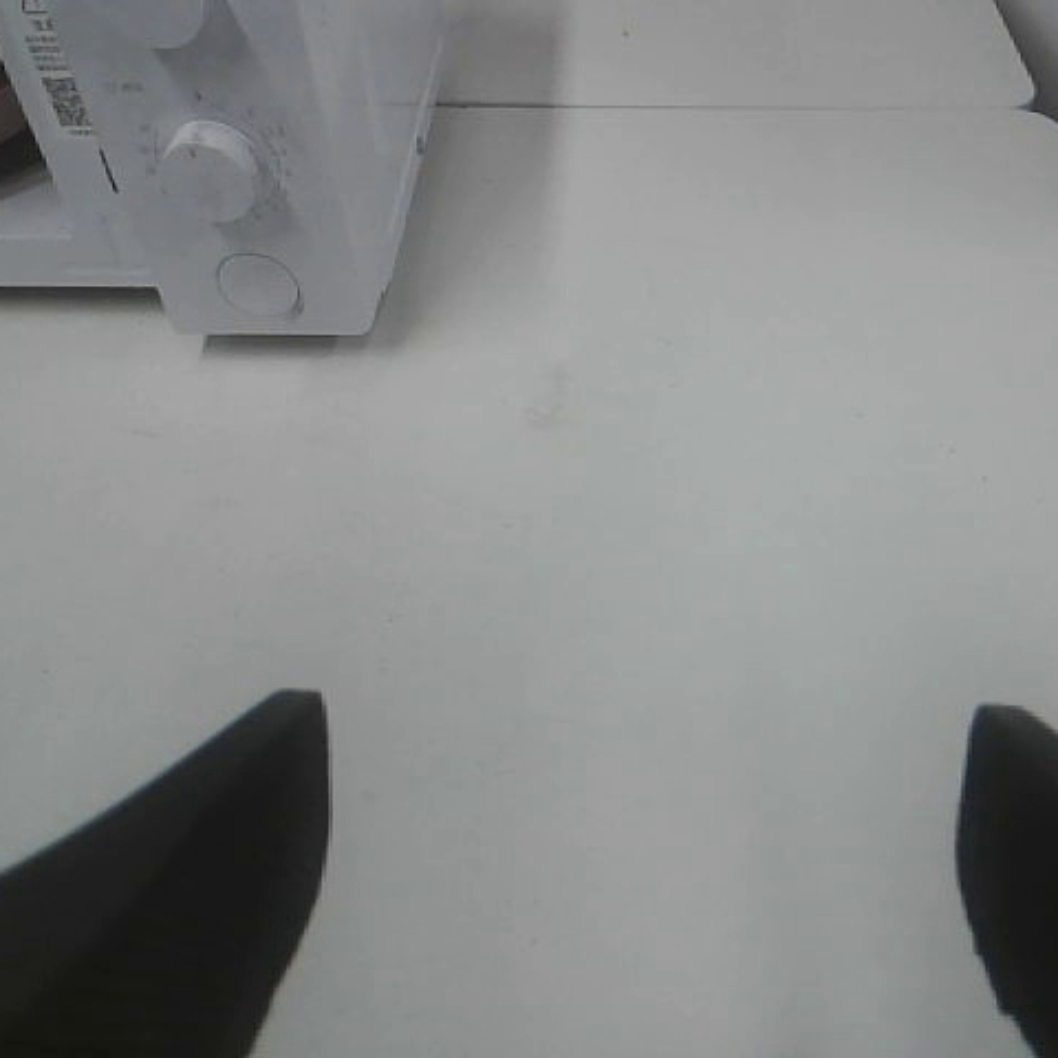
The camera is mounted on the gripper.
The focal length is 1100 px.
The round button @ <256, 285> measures four centimetres across.
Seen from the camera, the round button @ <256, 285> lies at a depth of fifty centimetres.
